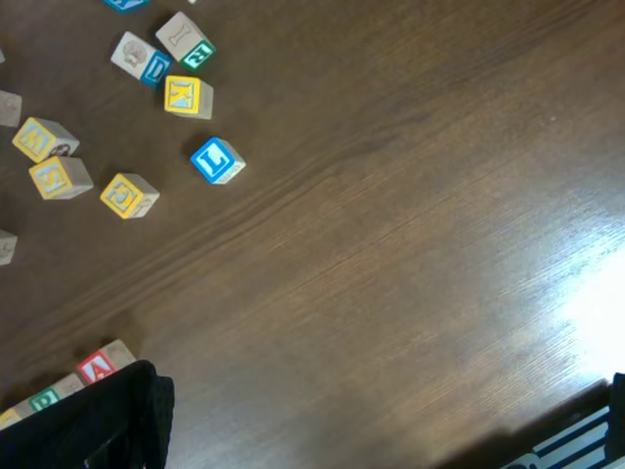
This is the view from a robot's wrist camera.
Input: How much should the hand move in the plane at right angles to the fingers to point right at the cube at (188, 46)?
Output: left 16.2 centimeters, up 6.8 centimeters
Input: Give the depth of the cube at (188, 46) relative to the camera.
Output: approx. 37.2 centimeters
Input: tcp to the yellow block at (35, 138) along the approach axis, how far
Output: approx. 31.0 centimeters
